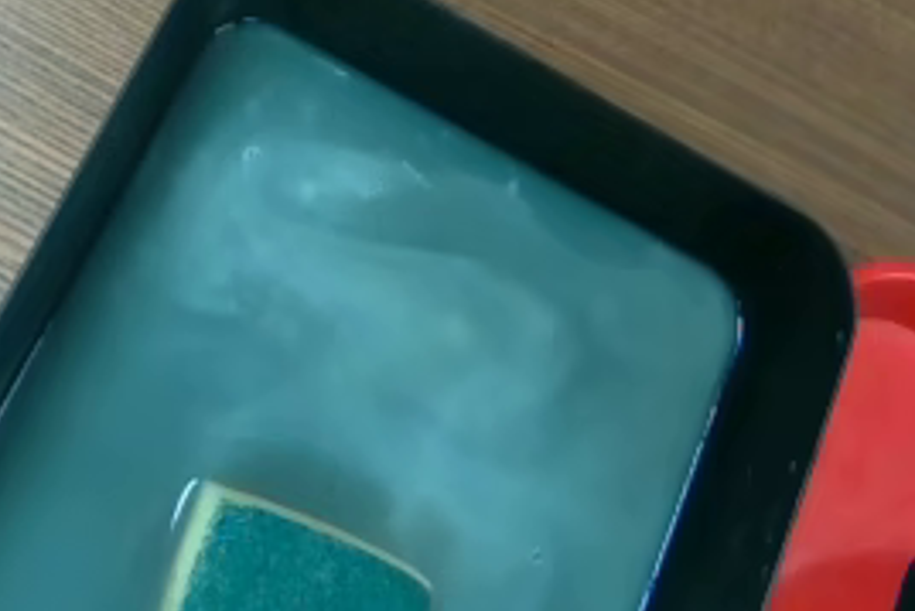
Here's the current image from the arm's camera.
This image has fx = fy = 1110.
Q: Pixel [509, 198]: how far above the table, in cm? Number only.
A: 0.0
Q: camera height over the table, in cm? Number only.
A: 27.9
